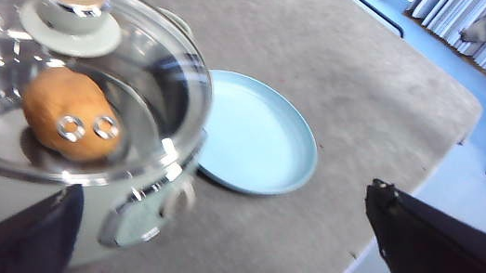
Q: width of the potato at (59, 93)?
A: 6.8 cm or so.
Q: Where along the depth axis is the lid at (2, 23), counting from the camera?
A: 37.6 cm.
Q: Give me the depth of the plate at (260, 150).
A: About 54.1 cm.
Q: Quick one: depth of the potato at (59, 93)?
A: About 36.2 cm.
